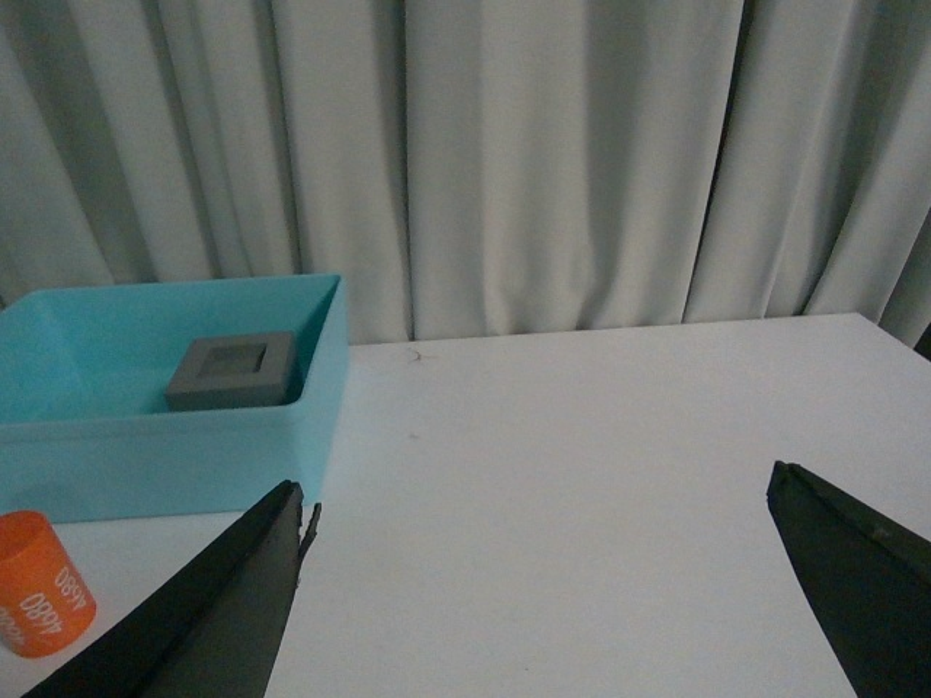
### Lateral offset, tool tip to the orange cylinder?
25.7 cm to the left

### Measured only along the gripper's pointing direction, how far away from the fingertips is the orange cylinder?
About 14.5 cm

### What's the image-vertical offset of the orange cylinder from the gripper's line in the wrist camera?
22.7 cm down

